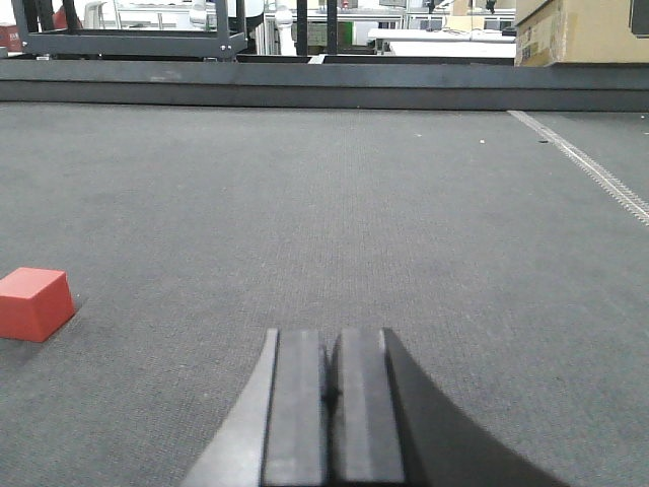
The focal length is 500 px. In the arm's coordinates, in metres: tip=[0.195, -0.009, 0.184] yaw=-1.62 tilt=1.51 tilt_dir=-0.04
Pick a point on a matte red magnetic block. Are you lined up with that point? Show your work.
Matte red magnetic block: at (37, 304)
Where the gripper would land if lowered straight down: (324, 351)
Gap right in the image ≈ -0.188 m
Gap up in the image ≈ 0.180 m
Image right, in the arm's axes = (cos(yaw), sin(yaw)) = (cos(-1.62), sin(-1.62)) = (-0.049, -0.999)
Image up, in the arm's axes = (-sin(yaw), cos(yaw)) = (0.999, -0.049)
Move = gap right · image right + gap up · image up = -0.188 · (-0.049, -0.999) + 0.180 · (0.999, -0.049) = (0.189, 0.179) m
Target = tip + move = (0.195, -0.009) + (0.189, 0.179) = (0.384, 0.170) m
Distance to move = √(0.189² + 0.179²) = 0.260 m
Lined up (within 0.02 m)? 0.260 ≥ 0.02, so no
